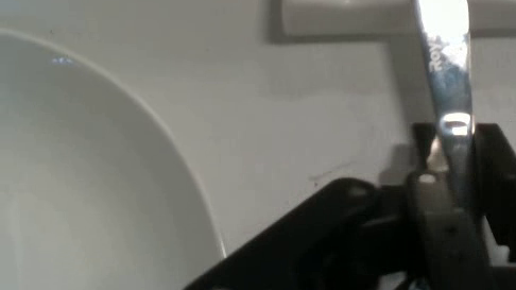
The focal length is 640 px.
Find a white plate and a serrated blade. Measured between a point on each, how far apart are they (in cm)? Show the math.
White plate: pixel (107, 226), depth: about 18.2 cm
Serrated blade: pixel (442, 12), depth: about 19.8 cm
Difference in the image plane: about 11.5 cm
Depth difference = 19.8 - 18.2 = 1.6 cm
Straight-line distance = sqrt(difference in the image plane^2 + depth difference^2) = sqrt(11.5^2 + 1.6^2) = 11.6 cm
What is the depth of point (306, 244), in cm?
11.7
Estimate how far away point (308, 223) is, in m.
0.124
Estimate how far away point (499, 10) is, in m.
0.218
